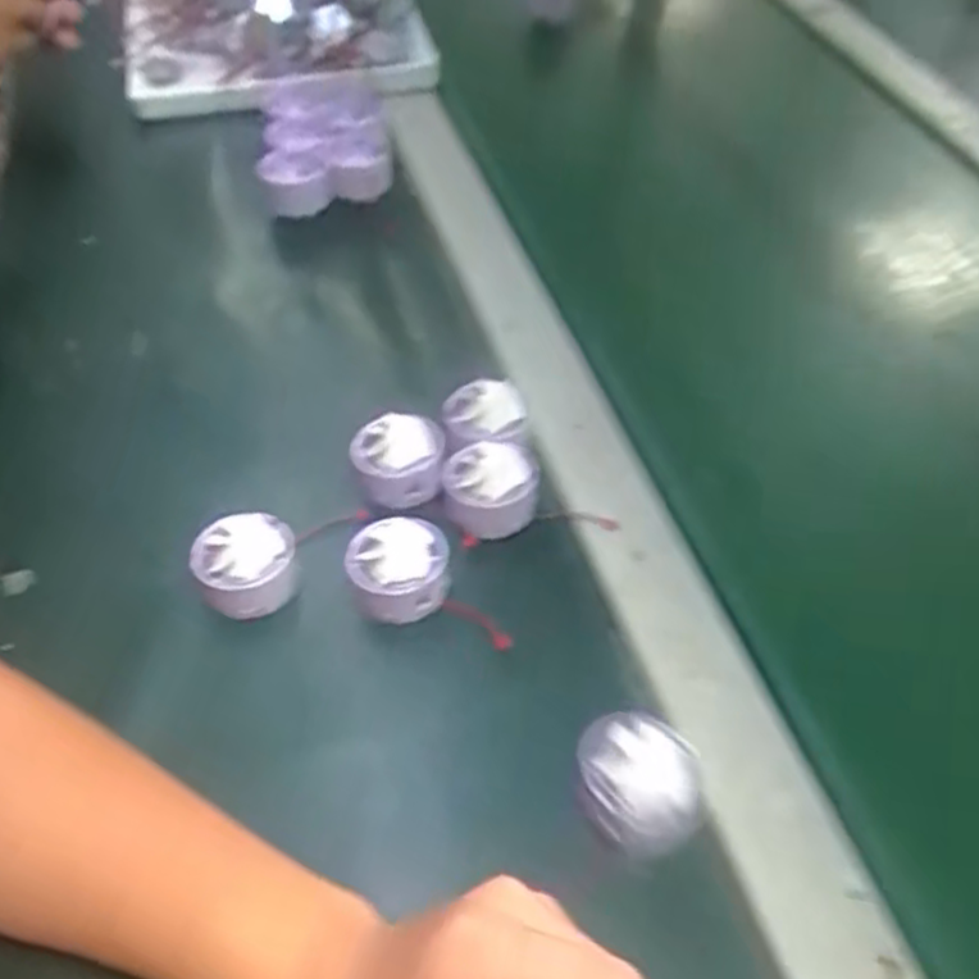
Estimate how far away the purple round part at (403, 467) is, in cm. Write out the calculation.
Opposite edges: (396, 412), (396, 510)
Real size ≈ 5.3 cm
Size in the image = 510 - 412 = 98 px
Focal length ≈ 970 px
Distance from the camera = focal length * real size / size in the image = 970 * 5.3 / 98 = 52.5 cm
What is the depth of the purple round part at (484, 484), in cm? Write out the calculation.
Opposite edges: (489, 441), (489, 540)
Real size ≈ 5.2 cm
Size in the image = 540 - 441 = 99 px
Distance from the camera = focal length * real size / size in the image = 970 * 5.2 / 99 = 50.9 cm
